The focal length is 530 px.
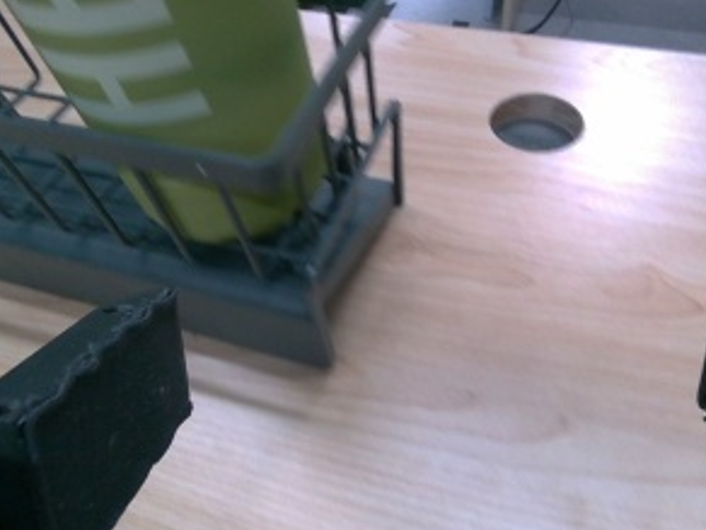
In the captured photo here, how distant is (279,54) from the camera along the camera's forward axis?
0.497 ft

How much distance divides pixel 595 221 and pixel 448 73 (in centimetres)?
13.4

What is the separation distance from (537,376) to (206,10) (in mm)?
157

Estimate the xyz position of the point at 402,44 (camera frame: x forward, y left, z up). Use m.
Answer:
(0.332, -0.032, 0.139)

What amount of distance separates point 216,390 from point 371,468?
67 mm

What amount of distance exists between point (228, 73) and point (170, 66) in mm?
14

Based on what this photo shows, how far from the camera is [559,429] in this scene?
0.579 ft

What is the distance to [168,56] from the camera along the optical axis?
0.446 feet

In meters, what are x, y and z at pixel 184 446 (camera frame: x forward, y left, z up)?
(0.192, 0.059, -0.065)

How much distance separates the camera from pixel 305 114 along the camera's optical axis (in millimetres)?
146

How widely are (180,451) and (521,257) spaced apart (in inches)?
6.03

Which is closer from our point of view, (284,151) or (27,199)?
(284,151)

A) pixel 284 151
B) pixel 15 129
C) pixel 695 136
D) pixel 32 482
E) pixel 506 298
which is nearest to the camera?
pixel 32 482

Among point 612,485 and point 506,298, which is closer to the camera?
point 612,485

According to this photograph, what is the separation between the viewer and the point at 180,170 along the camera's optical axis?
145 millimetres

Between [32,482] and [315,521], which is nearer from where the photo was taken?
[32,482]

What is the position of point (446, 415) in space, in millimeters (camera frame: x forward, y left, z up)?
(185, -34, -54)

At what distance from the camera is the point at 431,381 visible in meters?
0.194

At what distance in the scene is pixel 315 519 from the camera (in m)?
0.172

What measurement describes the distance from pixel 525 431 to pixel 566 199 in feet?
0.372

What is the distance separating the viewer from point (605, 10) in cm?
155.3

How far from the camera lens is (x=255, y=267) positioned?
0.573ft

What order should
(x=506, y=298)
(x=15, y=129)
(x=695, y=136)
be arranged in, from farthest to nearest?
(x=695, y=136) → (x=506, y=298) → (x=15, y=129)
